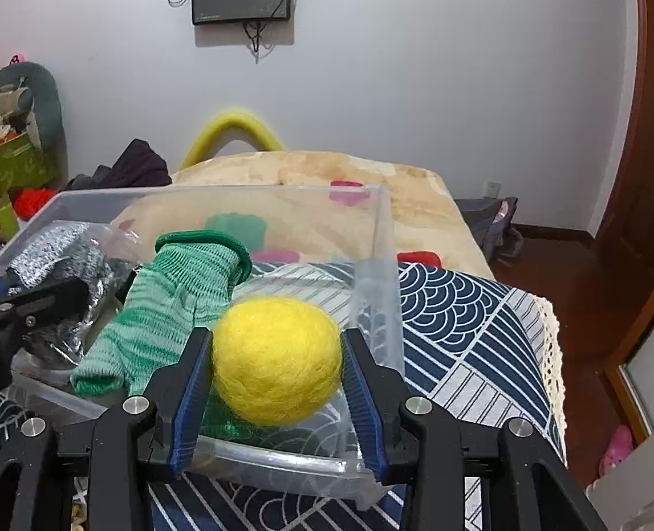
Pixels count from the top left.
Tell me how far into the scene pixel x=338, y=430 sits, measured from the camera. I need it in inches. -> 6.6 in
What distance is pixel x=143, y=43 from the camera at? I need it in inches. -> 44.7 in
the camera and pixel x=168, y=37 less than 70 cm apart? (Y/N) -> N
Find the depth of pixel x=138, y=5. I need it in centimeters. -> 102.9 cm
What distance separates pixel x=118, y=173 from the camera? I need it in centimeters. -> 75.4 cm
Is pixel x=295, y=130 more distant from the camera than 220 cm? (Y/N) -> N
